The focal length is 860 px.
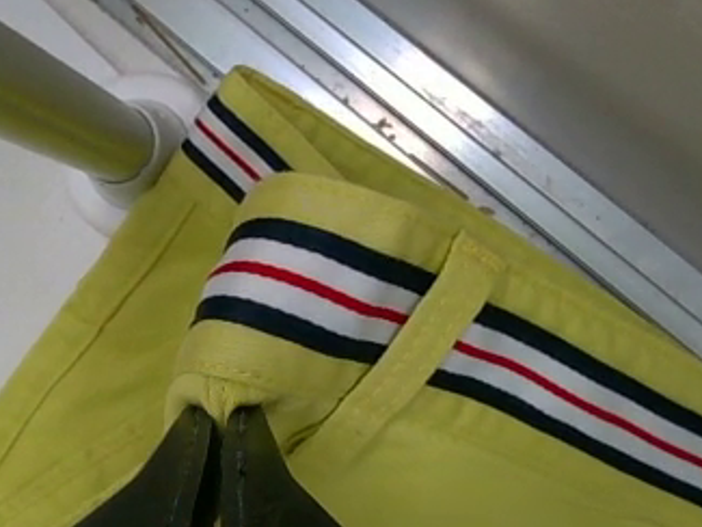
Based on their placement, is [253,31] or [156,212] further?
[253,31]

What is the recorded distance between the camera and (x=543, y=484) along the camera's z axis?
0.237 metres

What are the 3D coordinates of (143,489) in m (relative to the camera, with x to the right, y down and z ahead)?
(-0.025, 0.027, 0.099)

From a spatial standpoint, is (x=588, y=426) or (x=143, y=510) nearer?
(x=143, y=510)

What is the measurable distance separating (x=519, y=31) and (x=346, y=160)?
64 millimetres

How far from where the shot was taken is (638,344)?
0.782ft

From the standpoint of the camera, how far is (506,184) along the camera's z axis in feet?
1.005

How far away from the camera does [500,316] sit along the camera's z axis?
22.1 centimetres

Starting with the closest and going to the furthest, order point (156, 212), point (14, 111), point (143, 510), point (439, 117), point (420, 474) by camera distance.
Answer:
point (143, 510) → point (14, 111) → point (420, 474) → point (156, 212) → point (439, 117)

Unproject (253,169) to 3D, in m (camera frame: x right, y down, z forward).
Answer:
(-0.030, -0.028, 0.261)

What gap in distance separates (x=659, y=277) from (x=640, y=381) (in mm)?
69

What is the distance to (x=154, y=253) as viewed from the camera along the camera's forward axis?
10.84 inches

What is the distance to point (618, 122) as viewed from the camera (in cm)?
26.6

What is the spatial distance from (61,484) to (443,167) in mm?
173

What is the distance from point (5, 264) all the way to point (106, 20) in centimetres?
9.6

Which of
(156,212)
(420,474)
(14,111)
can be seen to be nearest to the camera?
(14,111)

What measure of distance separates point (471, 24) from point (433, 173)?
52 millimetres

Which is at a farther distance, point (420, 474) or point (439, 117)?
point (439, 117)

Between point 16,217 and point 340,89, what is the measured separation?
0.127 m

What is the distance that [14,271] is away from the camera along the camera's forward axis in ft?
0.988

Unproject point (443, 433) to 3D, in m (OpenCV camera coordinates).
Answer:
(0.024, 0.044, 0.222)

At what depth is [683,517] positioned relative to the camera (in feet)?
0.817

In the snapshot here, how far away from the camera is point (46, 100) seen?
0.188 m
